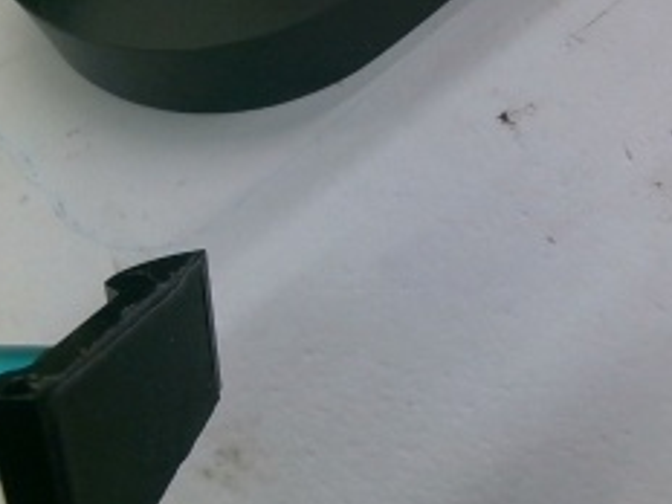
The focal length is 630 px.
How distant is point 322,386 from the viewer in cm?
17.0

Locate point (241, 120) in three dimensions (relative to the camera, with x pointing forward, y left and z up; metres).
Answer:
(0.211, 0.030, 0.043)

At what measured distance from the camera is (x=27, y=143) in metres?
0.22

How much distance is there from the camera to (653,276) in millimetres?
164

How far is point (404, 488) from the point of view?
15.5cm

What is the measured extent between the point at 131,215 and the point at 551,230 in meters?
0.13

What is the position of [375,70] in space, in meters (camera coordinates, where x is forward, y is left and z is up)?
(0.211, -0.014, 0.061)

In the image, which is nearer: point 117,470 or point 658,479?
point 117,470

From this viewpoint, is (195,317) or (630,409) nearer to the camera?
(195,317)

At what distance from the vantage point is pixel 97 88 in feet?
0.74

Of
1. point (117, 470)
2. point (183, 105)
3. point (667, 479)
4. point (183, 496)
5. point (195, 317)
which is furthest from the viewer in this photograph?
point (183, 105)

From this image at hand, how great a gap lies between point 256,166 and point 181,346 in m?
0.12

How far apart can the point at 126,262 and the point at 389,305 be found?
8.0cm

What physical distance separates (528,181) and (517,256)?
25 mm

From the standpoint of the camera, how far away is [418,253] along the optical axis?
18.0 cm

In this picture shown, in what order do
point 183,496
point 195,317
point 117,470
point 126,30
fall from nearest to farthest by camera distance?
1. point 117,470
2. point 195,317
3. point 183,496
4. point 126,30

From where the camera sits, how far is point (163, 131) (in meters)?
0.21

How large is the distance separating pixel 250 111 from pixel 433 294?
0.09 meters

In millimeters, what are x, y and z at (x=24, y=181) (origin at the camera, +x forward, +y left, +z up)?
(215, 97, 23)

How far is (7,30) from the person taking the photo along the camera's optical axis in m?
0.25

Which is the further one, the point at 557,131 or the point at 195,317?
the point at 557,131

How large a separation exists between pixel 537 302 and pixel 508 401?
28mm

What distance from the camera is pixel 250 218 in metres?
0.20
